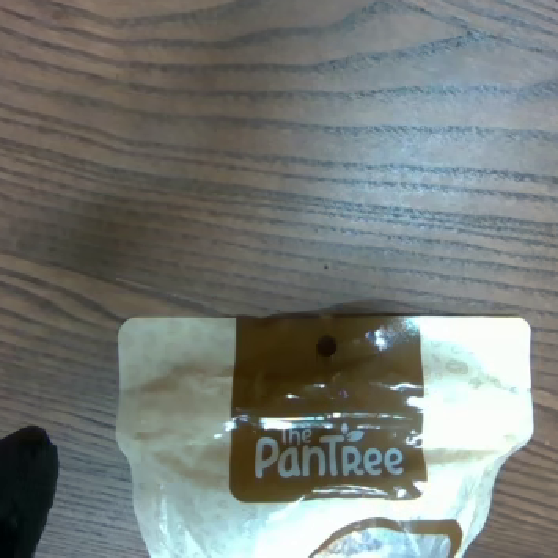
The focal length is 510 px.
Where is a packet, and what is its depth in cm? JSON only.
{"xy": [323, 431], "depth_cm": 18.8}
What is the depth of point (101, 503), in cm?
20.6
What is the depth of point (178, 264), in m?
0.188
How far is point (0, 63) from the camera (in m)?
0.171
